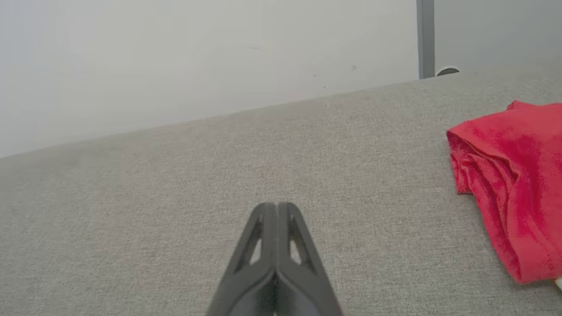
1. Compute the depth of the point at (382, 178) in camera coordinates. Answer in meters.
0.293 meters
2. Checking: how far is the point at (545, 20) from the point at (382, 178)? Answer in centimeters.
54.7 centimeters
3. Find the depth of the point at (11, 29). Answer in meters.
0.622 meters
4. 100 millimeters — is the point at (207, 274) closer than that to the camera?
nope
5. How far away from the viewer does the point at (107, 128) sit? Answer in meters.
0.718 meters
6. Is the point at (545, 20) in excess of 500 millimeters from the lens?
yep
